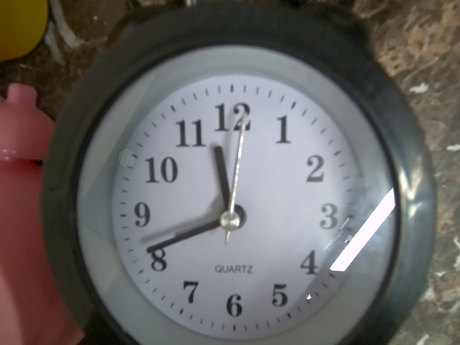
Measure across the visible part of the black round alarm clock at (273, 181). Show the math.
Real size: about 9.8 cm
Endpoints: (44, 181), (433, 181)
Size in the image = 433 - 44 = 389 px
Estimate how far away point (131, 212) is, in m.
0.068
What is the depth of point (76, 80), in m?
0.097
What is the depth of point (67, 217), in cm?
6.0
